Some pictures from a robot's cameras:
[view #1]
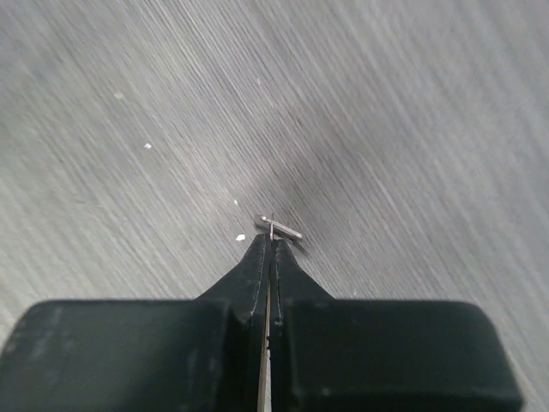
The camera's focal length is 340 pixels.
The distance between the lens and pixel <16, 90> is 20 cm.
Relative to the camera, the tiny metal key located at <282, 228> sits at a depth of 21 cm.
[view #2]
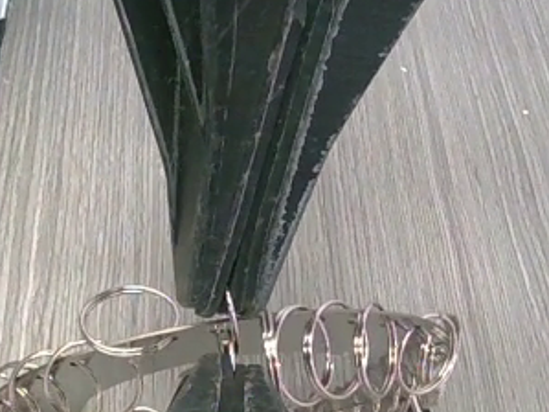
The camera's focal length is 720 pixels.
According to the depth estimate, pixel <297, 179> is 13 cm from the camera.
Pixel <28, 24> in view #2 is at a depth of 38 cm.
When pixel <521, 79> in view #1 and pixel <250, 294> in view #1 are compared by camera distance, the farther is pixel <521, 79> in view #1.
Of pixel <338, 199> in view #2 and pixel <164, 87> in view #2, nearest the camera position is pixel <164, 87> in view #2.
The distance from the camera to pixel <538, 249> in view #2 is 36 cm.
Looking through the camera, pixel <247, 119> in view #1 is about 20 cm away.
